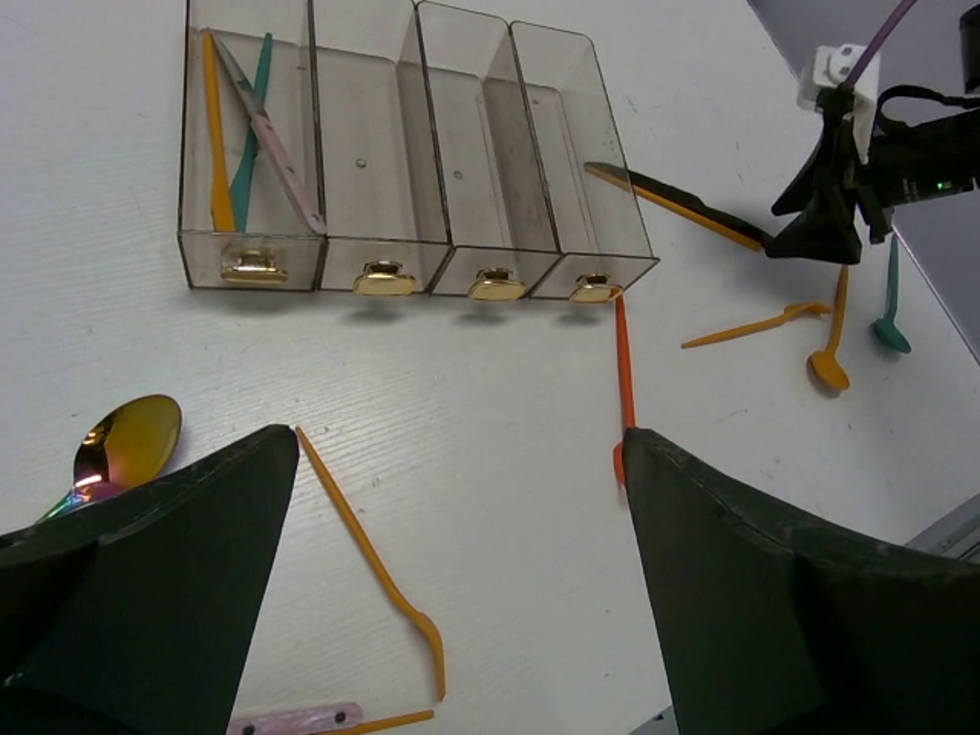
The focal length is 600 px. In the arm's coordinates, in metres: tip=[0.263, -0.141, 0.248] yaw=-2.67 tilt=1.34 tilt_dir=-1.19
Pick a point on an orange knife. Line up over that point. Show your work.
Orange knife: pixel (368, 559)
Where the gripper would land: (328, 562)
Error right in the picture ~ 0.023 m
Error up in the picture ~ 0.003 m
Picture right, in the arm's axes = (cos(yaw), sin(yaw)) = (cos(-2.67), sin(-2.67)) = (-0.891, -0.454)
Picture up, in the arm's axes = (-sin(yaw), cos(yaw)) = (0.454, -0.891)
Move = error right * picture right + error up * picture up = 0.023 * (-0.891, -0.454) + 0.003 * (0.454, -0.891) = (-0.019, -0.013) m
Goal = tip + move = (0.263, -0.141) + (-0.019, -0.013) = (0.244, -0.154) m
Length of the move = sqrt((-0.019)**2 + (-0.013)**2) = 0.023 m
Lined up before the move (within 0.02 m)? 0.023 >= 0.02, so no
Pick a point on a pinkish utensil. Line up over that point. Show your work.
Pinkish utensil: pixel (277, 153)
Where the gripper would land: (328, 562)
Error right in the picture ~ -0.067 m
Error up in the picture ~ 0.238 m
Picture right, in the arm's axes = (cos(yaw), sin(yaw)) = (cos(-2.67), sin(-2.67)) = (-0.891, -0.454)
Picture up, in the arm's axes = (-sin(yaw), cos(yaw)) = (0.454, -0.891)
Move = error right * picture right + error up * picture up = -0.067 * (-0.891, -0.454) + 0.238 * (0.454, -0.891) = (0.168, -0.182) m
Goal = tip + move = (0.263, -0.141) + (0.168, -0.182) = (0.431, -0.323) m
Length of the move = sqrt(0.168**2 + (-0.182)**2) = 0.248 m
Lined up before the move (within 0.02 m)? 0.248 >= 0.02, so no
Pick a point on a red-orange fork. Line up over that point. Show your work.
Red-orange fork: pixel (623, 368)
Where the gripper would land: (328, 562)
Error right in the picture ~ 0.206 m
Error up in the picture ~ 0.155 m
Picture right, in the arm's axes = (cos(yaw), sin(yaw)) = (cos(-2.67), sin(-2.67)) = (-0.891, -0.454)
Picture up, in the arm's axes = (-sin(yaw), cos(yaw)) = (0.454, -0.891)
Move = error right * picture right + error up * picture up = 0.206 * (-0.891, -0.454) + 0.155 * (0.454, -0.891) = (-0.113, -0.232) m
Goal = tip + move = (0.263, -0.141) + (-0.113, -0.232) = (0.150, -0.373) m
Length of the move = sqrt((-0.113)**2 + (-0.232)**2) = 0.258 m
Lined up before the move (within 0.02 m)? 0.258 >= 0.02, so no
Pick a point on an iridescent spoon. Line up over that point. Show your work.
Iridescent spoon: pixel (123, 441)
Where the gripper would land: (328, 562)
Error right in the picture ~ -0.118 m
Error up in the picture ~ 0.053 m
Picture right, in the arm's axes = (cos(yaw), sin(yaw)) = (cos(-2.67), sin(-2.67)) = (-0.891, -0.454)
Picture up, in the arm's axes = (-sin(yaw), cos(yaw)) = (0.454, -0.891)
Move = error right * picture right + error up * picture up = -0.118 * (-0.891, -0.454) + 0.053 * (0.454, -0.891) = (0.129, 0.006) m
Goal = tip + move = (0.263, -0.141) + (0.129, 0.006) = (0.392, -0.135) m
Length of the move = sqrt(0.129**2 + 0.006**2) = 0.129 m
Lined up before the move (within 0.02 m)? 0.129 >= 0.02, so no
